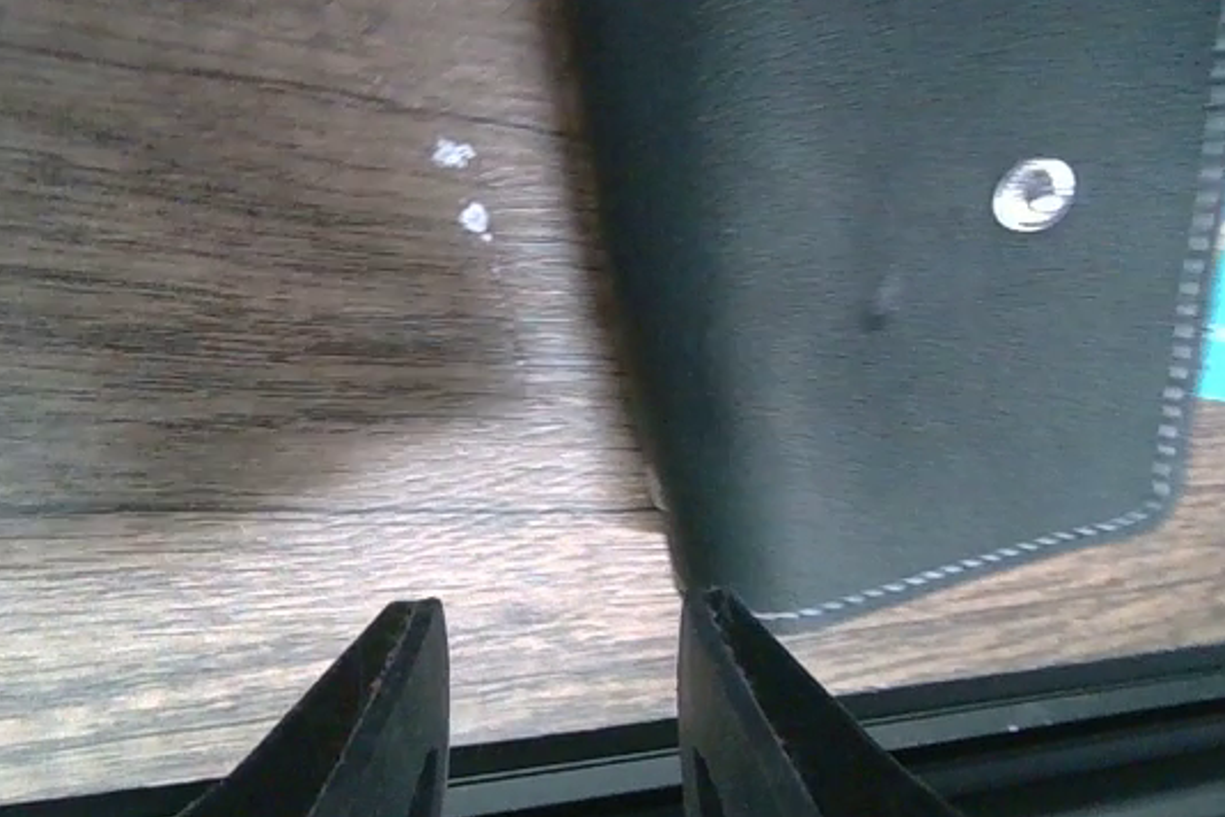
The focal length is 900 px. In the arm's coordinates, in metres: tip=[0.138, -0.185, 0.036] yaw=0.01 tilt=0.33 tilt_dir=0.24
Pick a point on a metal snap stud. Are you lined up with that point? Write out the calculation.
Metal snap stud: at (1038, 189)
Spot straight below the gripper: (489, 494)
Error right in the picture ≈ 0.059 m
Error up in the picture ≈ 0.043 m
Picture right, in the arm's axes = (cos(yaw), sin(yaw)) = (cos(0.01), sin(0.01)) = (1.000, 0.010)
Picture up, in the arm's axes = (-sin(yaw), cos(yaw)) = (-0.010, 1.000)
Move = error right × picture right + error up × picture up = 0.059 × (1.000, 0.010) + 0.043 × (-0.010, 1.000) = (0.059, 0.044) m
Target = tip + move = (0.138, -0.185) + (0.059, 0.044) = (0.197, -0.141) m
Length of the move = √(0.059² + 0.044²) = 0.074 m
Lined up (within 0.02 m)? 0.074 ≥ 0.02, so no
